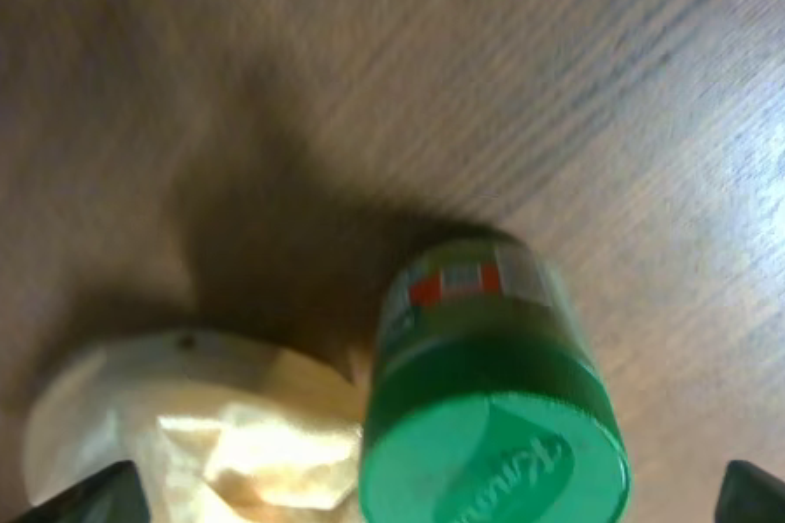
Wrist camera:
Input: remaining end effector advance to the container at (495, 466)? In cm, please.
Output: 2.9 centimetres along the approach axis.
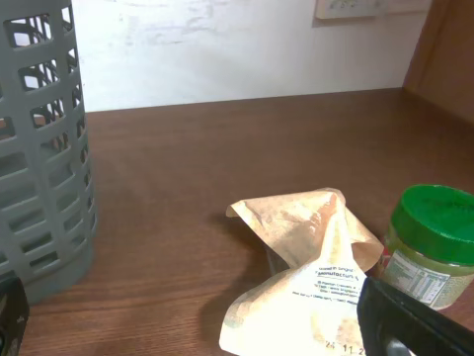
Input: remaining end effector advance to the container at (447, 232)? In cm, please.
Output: 11.2 centimetres along the approach axis.
